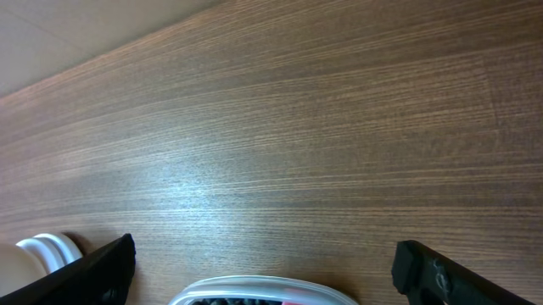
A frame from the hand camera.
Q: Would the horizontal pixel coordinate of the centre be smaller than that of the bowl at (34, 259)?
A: No.
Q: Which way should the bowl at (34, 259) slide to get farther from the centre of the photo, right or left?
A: Left.
